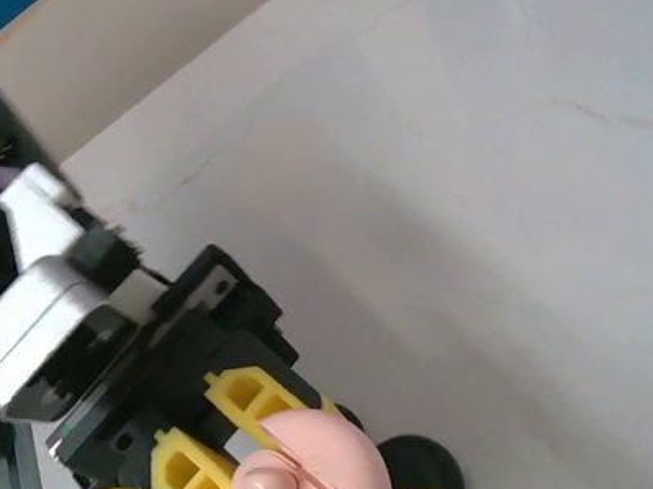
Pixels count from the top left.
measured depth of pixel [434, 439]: 12.0 in.
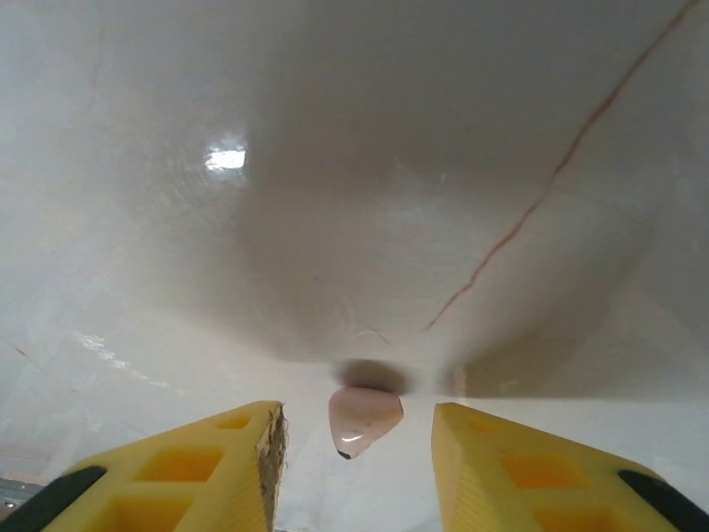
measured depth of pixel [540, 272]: 2.5 in.
